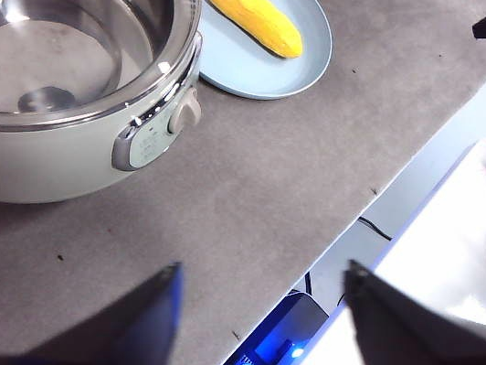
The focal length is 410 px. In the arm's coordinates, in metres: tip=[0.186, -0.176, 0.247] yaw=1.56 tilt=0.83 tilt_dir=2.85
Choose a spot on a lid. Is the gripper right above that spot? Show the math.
Lid: at (65, 44)
Going straight down, the gripper lands at: (180, 342)
Error right in the picture ≈ -0.126 m
Error up in the picture ≈ 0.247 m
Picture right, in the arm's axes = (cos(yaw), sin(yaw)) = (cos(1.56), sin(1.56)) = (0.011, 1.000)
Picture up, in the arm's axes = (-sin(yaw), cos(yaw)) = (-1.000, 0.011)
Move = error right × picture right + error up × picture up = -0.126 × (0.011, 1.000) + 0.247 × (-1.000, 0.011) = (-0.248, -0.123) m
Target = tip + move = (0.186, -0.176) + (-0.248, -0.123) = (-0.062, -0.299) m
Length of the move = √((-0.248)² + (-0.123)²) = 0.277 m
Lined up (within 0.02 m)? 0.277 ≥ 0.02, so no
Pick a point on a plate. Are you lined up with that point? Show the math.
Plate: at (237, 64)
Going straight down, the gripper lands at: (180, 342)
Error right in the picture ≈ 0.037 m
Error up in the picture ≈ 0.285 m
Picture right, in the arm's axes = (cos(yaw), sin(yaw)) = (cos(1.56), sin(1.56)) = (0.011, 1.000)
Picture up, in the arm's axes = (-sin(yaw), cos(yaw)) = (-1.000, 0.011)
Move = error right × picture right + error up × picture up = 0.037 × (0.011, 1.000) + 0.285 × (-1.000, 0.011) = (-0.285, 0.040) m
Target = tip + move = (0.186, -0.176) + (-0.285, 0.040) = (-0.099, -0.136) m
Length of the move = √((-0.285)² + 0.040²) = 0.288 m
Lined up (within 0.02 m)? 0.288 ≥ 0.02, so no
